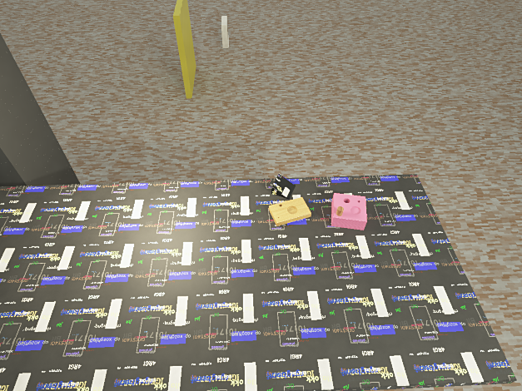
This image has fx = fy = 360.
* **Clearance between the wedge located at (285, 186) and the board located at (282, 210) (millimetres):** 16 mm
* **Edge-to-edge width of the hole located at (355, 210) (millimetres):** 30 mm
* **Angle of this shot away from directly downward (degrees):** 41 deg
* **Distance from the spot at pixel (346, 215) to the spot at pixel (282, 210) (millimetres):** 188 mm
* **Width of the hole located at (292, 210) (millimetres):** 31 mm
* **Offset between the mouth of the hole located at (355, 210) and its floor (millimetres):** 5 mm
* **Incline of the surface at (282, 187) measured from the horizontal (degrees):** 28 deg
